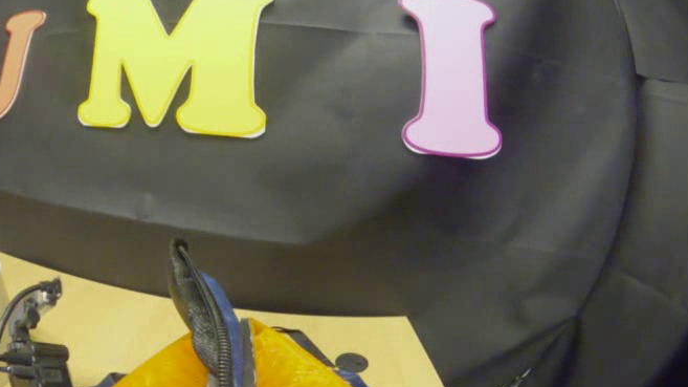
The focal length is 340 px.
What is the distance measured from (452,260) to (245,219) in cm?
39.2

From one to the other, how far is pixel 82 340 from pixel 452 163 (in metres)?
0.69

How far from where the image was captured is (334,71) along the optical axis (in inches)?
20.55

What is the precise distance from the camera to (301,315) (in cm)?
64.3

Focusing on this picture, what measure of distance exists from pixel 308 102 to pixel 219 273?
370 millimetres

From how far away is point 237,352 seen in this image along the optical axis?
0.313 feet

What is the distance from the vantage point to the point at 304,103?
1.727ft

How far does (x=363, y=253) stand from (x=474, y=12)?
1.720 feet

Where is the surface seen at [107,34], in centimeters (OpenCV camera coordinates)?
(-39.7, -34.1, 45.2)

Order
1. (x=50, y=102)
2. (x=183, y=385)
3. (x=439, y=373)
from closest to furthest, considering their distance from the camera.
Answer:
(x=183, y=385) → (x=50, y=102) → (x=439, y=373)

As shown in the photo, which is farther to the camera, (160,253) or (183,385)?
(160,253)

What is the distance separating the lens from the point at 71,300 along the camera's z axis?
0.47 metres

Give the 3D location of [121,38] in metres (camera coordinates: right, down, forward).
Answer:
(-0.365, -0.324, 0.460)

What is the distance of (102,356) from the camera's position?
36.8cm

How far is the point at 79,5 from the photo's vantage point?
42.6cm

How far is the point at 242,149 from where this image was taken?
1.736ft

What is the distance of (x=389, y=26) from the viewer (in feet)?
1.69

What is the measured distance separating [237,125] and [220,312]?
46.1 cm

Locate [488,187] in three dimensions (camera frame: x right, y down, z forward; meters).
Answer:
(0.264, -0.013, 0.583)

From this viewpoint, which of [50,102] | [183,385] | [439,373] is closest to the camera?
[183,385]

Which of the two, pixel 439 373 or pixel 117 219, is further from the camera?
pixel 439 373

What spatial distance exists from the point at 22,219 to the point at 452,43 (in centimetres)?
93.6

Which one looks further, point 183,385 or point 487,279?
point 487,279
